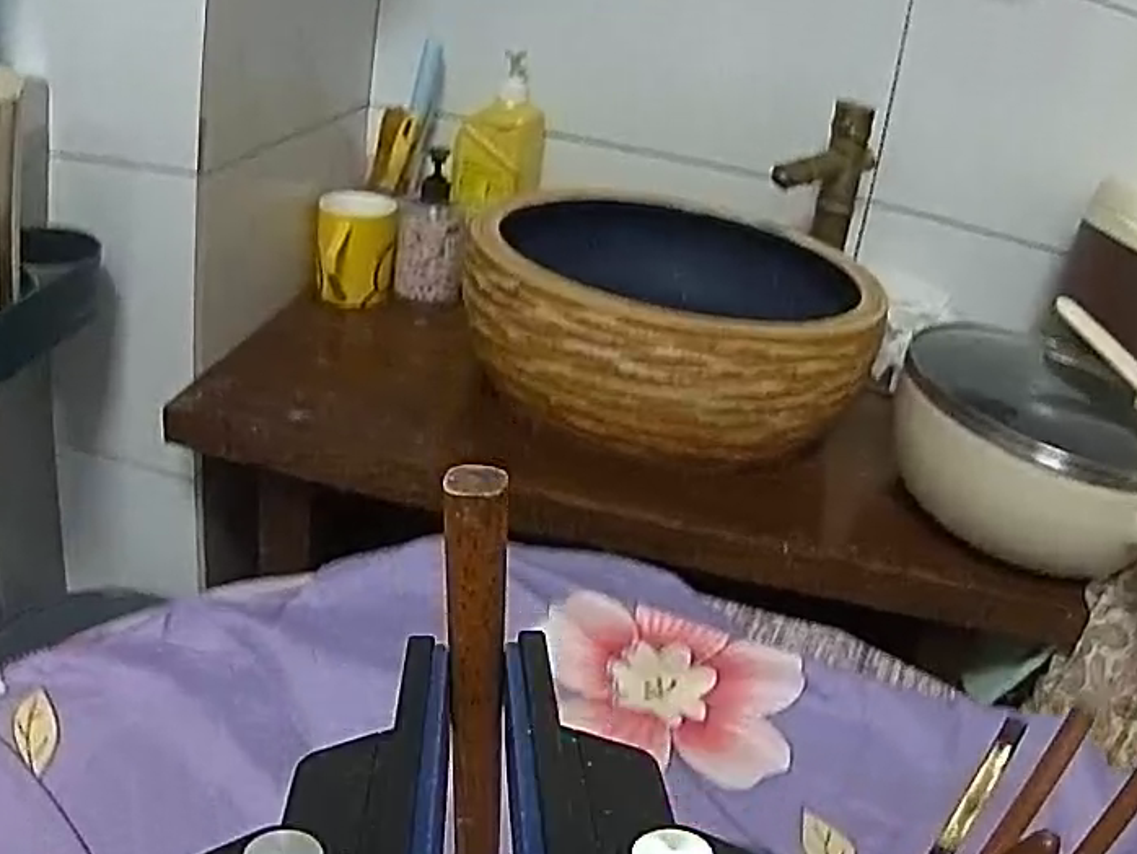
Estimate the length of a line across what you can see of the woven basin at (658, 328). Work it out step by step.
Physical span ≈ 34.4 cm
Opposite edges: (464, 278), (864, 378)
Span in the image = sqrt((864 - 464)^2 + (378 - 278)^2) = 412 px
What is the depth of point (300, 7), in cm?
90.7
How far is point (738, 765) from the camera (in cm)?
51.9
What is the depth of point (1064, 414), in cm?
71.4
